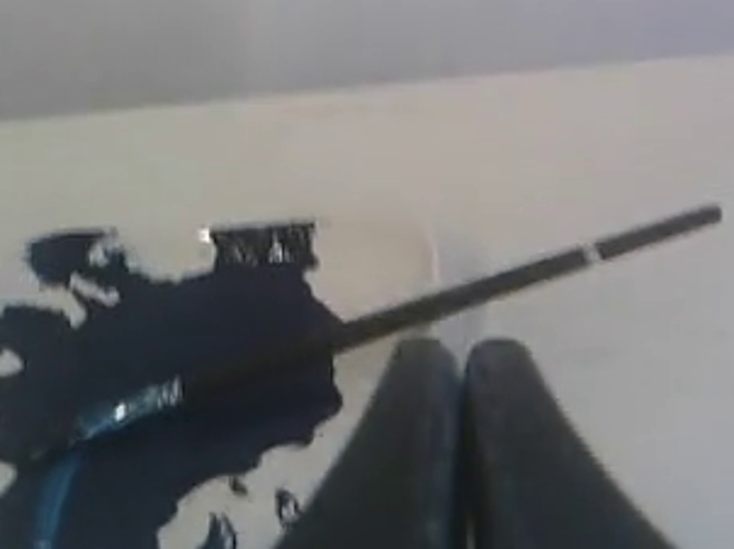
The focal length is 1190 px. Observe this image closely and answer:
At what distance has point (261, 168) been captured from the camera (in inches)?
26.96

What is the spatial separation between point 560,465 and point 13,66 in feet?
2.691

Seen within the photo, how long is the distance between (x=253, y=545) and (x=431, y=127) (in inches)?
11.87

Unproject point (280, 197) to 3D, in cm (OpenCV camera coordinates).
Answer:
(-4.7, -4.2, 65.7)

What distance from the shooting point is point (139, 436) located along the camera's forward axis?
0.518 meters

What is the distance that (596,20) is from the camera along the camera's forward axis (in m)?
0.746

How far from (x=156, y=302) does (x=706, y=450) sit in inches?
10.59

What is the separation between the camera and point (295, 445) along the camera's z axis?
49.3 centimetres

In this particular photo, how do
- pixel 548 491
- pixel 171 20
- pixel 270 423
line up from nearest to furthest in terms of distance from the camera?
pixel 548 491, pixel 270 423, pixel 171 20

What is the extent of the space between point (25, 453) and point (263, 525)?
12.2cm

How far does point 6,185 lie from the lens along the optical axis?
72.6 cm

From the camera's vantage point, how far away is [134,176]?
0.708m

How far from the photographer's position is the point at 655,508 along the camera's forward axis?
0.438 meters

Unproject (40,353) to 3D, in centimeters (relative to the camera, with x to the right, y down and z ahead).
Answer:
(-15.1, 3.5, 57.6)

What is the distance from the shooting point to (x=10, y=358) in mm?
578

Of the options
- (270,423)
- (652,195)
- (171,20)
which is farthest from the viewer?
(171,20)

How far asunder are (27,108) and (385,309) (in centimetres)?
43.8

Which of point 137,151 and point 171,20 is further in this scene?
point 171,20

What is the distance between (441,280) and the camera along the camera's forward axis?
1.848 feet

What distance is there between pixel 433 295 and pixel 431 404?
43.6 centimetres

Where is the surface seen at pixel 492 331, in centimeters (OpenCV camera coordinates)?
(5.5, 2.5, 53.2)

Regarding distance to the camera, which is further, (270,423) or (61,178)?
(61,178)

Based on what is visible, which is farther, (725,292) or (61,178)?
(61,178)
